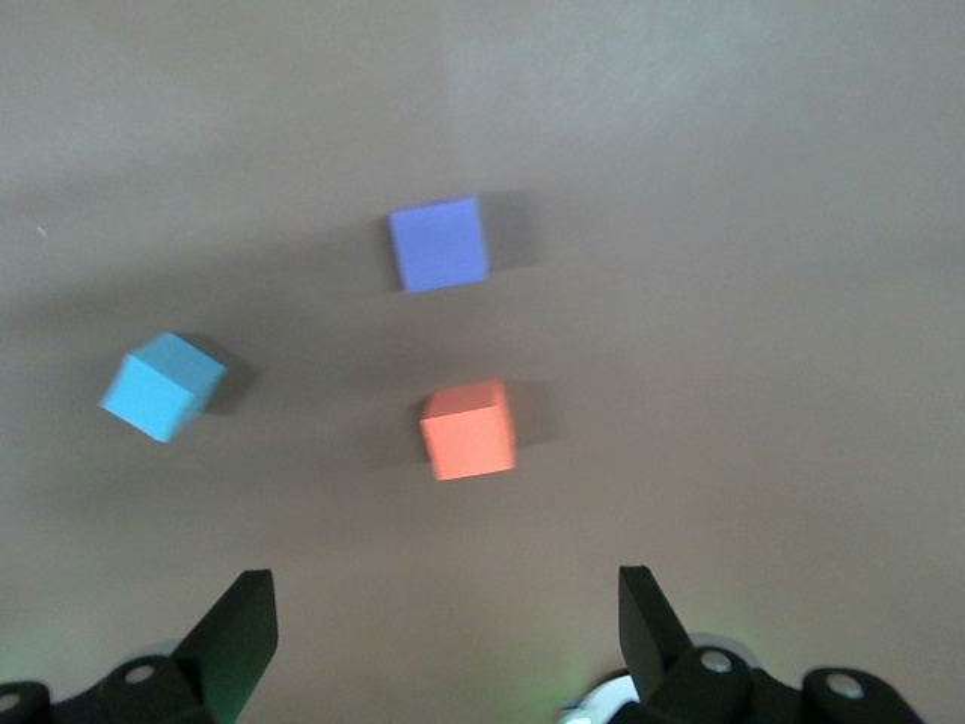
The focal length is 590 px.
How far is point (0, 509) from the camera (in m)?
0.614
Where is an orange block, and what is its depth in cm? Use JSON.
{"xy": [469, 430], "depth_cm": 48.8}
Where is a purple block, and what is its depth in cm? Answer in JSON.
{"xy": [439, 245], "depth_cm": 42.7}
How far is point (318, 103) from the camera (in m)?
0.448
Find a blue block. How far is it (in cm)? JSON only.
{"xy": [163, 388], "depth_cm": 47.7}
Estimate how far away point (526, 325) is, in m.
0.507
